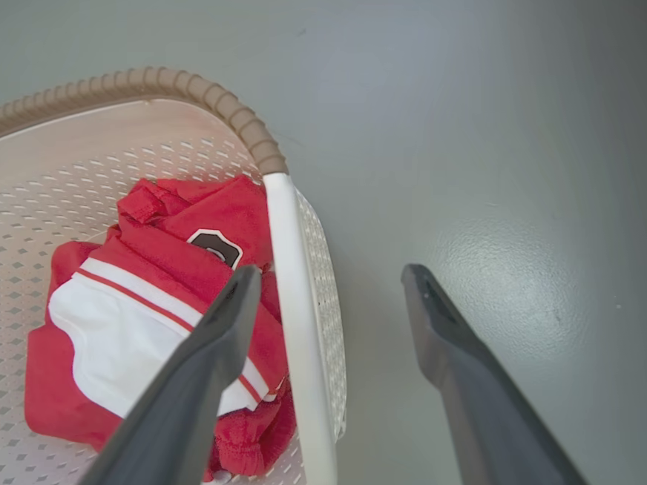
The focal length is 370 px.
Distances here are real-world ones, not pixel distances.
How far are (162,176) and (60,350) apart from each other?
132 mm

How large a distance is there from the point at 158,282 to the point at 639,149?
0.902ft

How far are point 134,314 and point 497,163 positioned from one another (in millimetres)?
230

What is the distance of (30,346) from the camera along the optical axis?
9.10 inches

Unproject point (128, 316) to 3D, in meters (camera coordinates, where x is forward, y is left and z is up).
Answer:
(0.202, 0.110, -0.042)

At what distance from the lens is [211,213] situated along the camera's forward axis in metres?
0.21

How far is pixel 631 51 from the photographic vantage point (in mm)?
192

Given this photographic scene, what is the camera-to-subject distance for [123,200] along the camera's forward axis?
0.684ft

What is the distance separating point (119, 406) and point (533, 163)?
0.940 ft

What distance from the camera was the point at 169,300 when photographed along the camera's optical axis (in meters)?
0.20

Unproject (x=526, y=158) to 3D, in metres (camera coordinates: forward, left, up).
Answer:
(0.219, -0.121, 0.050)

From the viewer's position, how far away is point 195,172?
204mm

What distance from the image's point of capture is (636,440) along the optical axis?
198 millimetres

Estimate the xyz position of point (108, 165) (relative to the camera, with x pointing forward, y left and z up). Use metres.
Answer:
(0.209, 0.126, 0.045)

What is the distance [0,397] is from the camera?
0.23 meters

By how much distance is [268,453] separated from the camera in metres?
0.20

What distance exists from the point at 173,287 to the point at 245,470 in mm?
108

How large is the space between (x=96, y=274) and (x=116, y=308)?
0.02 metres
